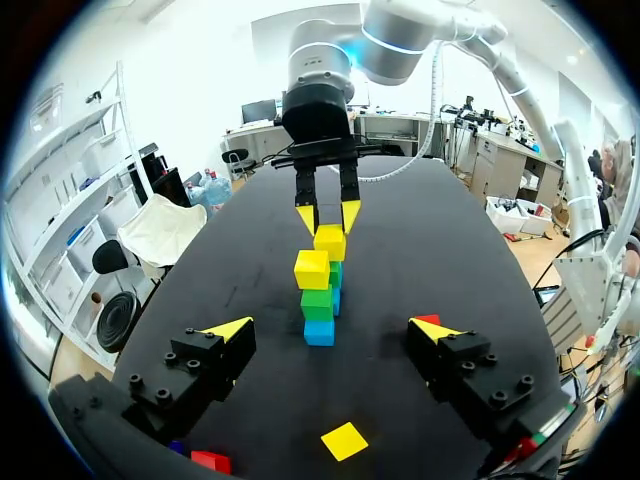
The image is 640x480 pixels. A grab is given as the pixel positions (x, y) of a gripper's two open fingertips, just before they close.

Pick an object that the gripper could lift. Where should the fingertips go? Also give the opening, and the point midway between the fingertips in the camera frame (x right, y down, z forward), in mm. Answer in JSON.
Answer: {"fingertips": [[291, 274], [339, 280]], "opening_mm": 55, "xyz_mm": [-16, 36, 227]}

